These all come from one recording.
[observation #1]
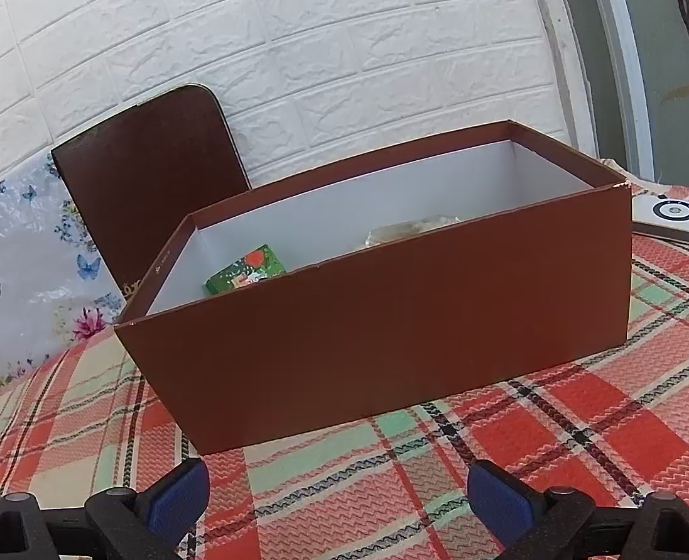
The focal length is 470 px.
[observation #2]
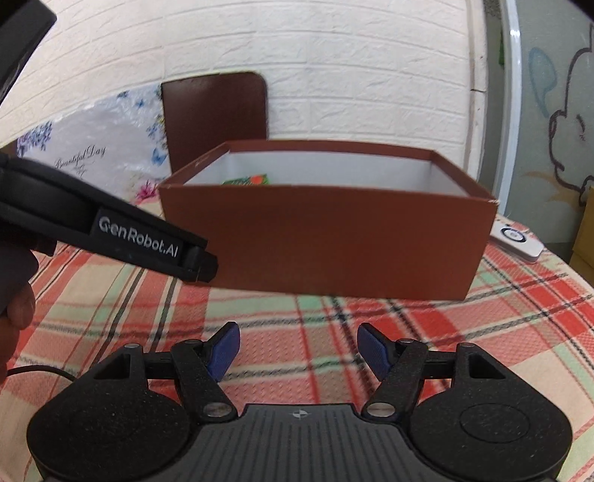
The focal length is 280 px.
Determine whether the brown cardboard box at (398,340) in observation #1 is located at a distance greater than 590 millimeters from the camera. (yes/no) No
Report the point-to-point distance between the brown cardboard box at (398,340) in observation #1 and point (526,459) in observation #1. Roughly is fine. Close to 89 millimeters.
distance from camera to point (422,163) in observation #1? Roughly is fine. Point (422,163) in observation #1 sits about 381 millimeters away.
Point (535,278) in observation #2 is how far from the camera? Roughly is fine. The camera is 253 millimeters from point (535,278) in observation #2.
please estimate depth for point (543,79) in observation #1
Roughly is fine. That's 621 millimeters.
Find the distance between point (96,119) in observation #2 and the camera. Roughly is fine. It's 458 millimeters away.
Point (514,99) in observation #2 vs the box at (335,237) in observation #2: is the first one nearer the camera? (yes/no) No
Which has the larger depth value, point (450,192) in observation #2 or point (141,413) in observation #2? Point (450,192) in observation #2 is farther.
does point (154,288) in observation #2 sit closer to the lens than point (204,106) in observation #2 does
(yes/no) Yes
